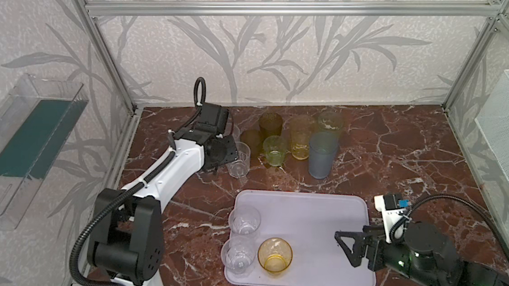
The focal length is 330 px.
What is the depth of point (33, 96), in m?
0.79
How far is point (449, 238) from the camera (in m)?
0.53
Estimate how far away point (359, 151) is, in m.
1.11
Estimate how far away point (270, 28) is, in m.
1.05
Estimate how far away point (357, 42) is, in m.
1.09
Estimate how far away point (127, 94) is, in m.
1.21
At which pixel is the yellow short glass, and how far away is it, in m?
(275, 254), 0.869 m
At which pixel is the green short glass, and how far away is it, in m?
(275, 146), 1.072 m
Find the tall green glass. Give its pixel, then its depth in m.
(330, 116), 1.270 m
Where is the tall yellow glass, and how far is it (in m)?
(298, 127), 1.048 m
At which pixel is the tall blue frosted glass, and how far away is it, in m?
(324, 144), 1.035 m
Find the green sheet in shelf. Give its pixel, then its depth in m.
(36, 146), 0.646 m
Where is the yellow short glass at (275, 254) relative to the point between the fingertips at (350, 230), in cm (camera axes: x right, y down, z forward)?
-16.4, 10.2, 13.7
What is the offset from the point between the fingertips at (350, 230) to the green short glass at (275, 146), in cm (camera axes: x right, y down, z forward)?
-16.4, -17.2, 34.0
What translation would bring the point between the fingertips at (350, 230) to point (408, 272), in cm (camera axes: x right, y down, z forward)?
7.6, 3.9, -12.7
